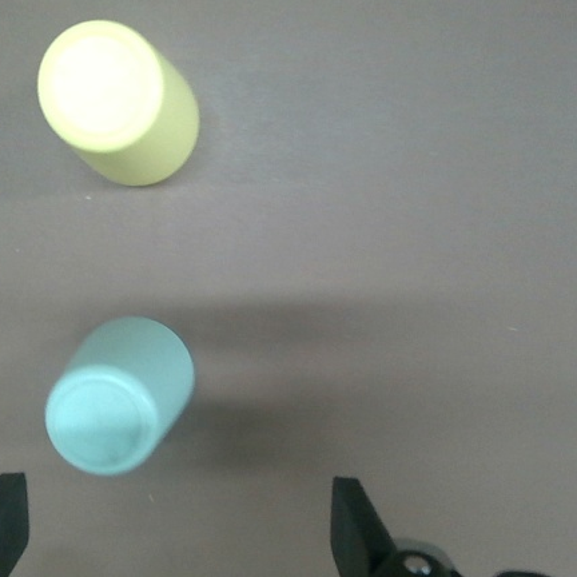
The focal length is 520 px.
If I'm the end effector, what's the offset to the yellow cup at (112, 95) from my fingertips?
1: left by 3.5 centimetres / down by 14.2 centimetres / forward by 8.0 centimetres
2: right by 3.5 centimetres / up by 14.2 centimetres / forward by 8.0 centimetres
3: right by 3.5 centimetres / down by 14.2 centimetres / forward by 8.0 centimetres
4: left by 3.5 centimetres / up by 14.2 centimetres / forward by 8.0 centimetres
=> 4: left by 3.5 centimetres / up by 14.2 centimetres / forward by 8.0 centimetres
